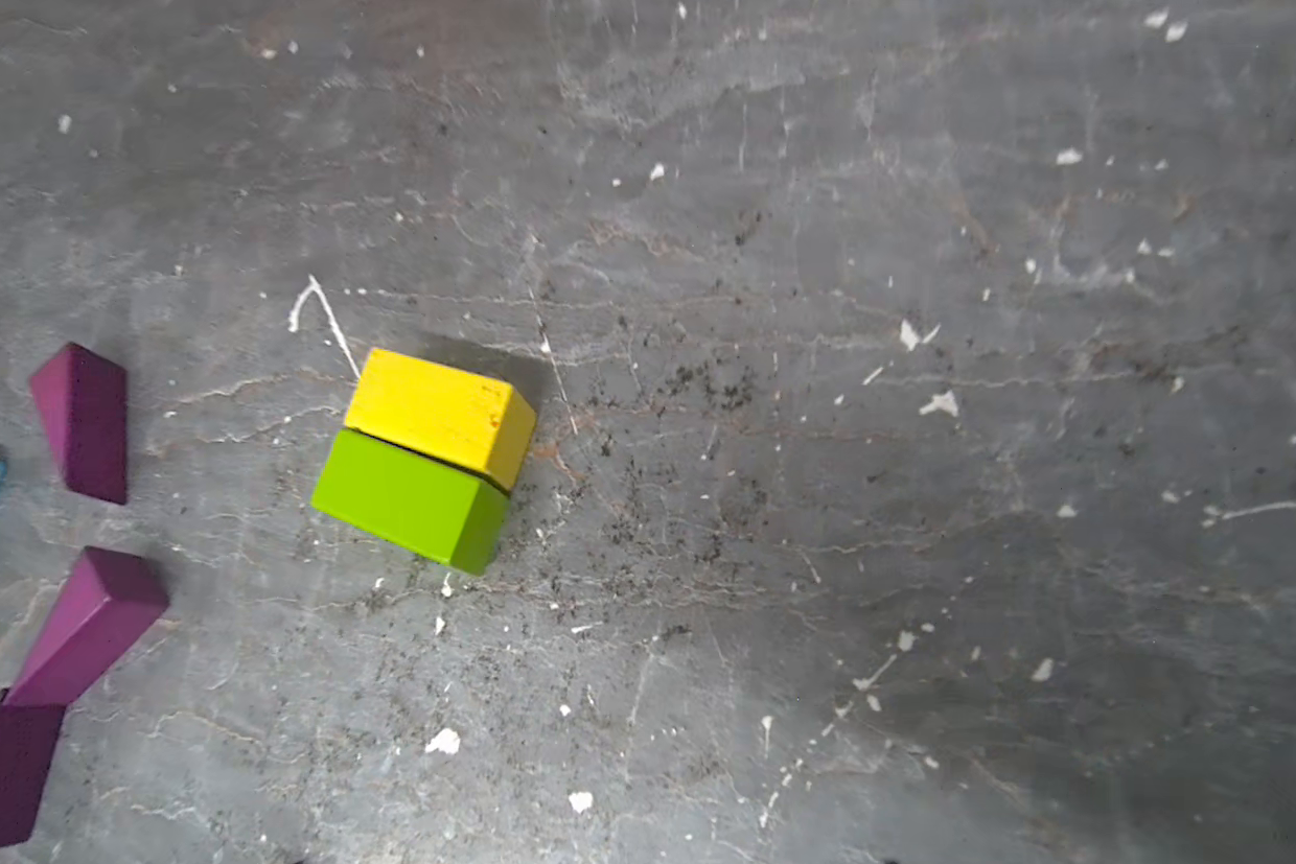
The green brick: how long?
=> 65 millimeters.
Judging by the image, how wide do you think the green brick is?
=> 29 millimeters.
